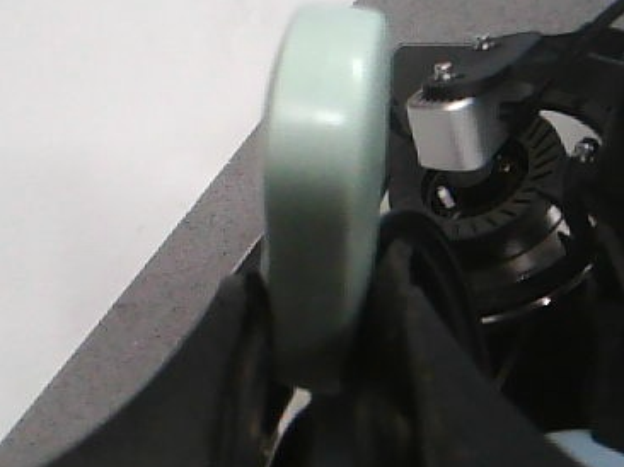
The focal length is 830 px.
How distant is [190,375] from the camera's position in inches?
3.64

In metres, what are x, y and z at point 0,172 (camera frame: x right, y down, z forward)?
(-0.210, -0.041, 0.569)

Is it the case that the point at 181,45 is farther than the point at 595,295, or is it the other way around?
the point at 181,45

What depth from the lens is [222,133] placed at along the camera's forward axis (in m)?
0.703

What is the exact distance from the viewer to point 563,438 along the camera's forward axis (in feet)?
1.078

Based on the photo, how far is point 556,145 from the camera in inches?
18.94

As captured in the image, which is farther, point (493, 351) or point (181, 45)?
point (181, 45)

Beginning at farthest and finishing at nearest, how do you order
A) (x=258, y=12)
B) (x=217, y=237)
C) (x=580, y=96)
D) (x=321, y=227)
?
1. (x=258, y=12)
2. (x=217, y=237)
3. (x=580, y=96)
4. (x=321, y=227)

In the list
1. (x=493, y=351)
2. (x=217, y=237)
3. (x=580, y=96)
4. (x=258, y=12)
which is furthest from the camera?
(x=258, y=12)

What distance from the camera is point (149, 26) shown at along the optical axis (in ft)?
2.068

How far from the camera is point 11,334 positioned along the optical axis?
59.8 cm

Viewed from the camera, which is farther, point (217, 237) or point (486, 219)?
point (217, 237)

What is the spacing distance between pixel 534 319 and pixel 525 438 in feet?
1.254

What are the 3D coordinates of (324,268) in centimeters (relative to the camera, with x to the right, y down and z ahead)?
(0.2, 0.4, 10.9)

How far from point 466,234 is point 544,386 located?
0.093 meters

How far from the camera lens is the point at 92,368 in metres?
0.615

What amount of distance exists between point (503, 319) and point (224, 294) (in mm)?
358

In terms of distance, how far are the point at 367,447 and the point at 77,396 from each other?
1.714 ft

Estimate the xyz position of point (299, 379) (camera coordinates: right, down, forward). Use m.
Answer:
(-0.002, 0.021, 0.122)

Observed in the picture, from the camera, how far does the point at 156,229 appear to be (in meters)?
0.673

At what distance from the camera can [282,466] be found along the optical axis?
125 mm

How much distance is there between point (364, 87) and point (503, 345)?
0.368 m

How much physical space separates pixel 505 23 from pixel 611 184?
16.79 inches
